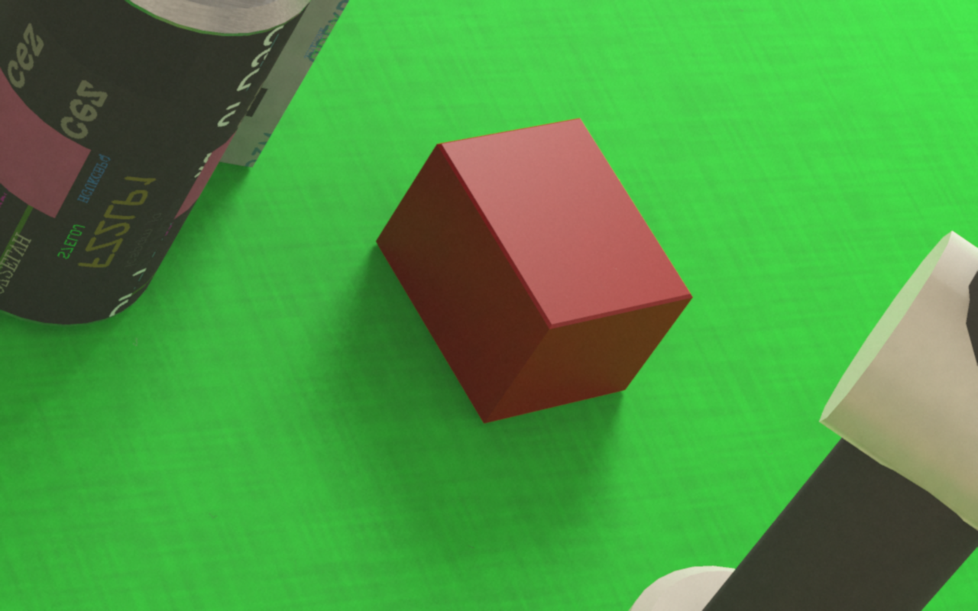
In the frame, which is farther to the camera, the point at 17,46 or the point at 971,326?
the point at 17,46

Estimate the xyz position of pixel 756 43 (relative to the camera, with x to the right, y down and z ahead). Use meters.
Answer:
(0.079, -0.078, 1.177)

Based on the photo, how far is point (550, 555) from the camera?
1.018m

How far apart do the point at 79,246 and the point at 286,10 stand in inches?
3.43

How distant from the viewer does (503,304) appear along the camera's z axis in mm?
1020

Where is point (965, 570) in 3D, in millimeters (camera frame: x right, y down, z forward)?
(129, 72, 1077)

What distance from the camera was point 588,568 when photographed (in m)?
1.020

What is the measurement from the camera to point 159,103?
3.046ft

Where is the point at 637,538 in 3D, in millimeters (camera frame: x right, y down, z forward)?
(39, 61, 1034)

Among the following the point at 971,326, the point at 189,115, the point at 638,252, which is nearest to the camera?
the point at 971,326

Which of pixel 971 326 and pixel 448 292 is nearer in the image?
pixel 971 326

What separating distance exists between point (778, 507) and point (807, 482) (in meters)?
0.131

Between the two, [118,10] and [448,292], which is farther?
[448,292]

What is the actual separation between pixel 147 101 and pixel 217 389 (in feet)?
0.343

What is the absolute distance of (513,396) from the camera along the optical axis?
3.381 ft

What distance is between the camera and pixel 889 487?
2.936 feet

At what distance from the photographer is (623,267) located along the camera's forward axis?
103.0 centimetres

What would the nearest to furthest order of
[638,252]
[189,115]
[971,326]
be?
[971,326] → [189,115] → [638,252]

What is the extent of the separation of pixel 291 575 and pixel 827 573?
0.462 ft

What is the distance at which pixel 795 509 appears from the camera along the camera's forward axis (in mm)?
928

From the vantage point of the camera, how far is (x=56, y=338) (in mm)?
994

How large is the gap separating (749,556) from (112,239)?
17.3 centimetres

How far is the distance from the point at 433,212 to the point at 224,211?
0.183ft
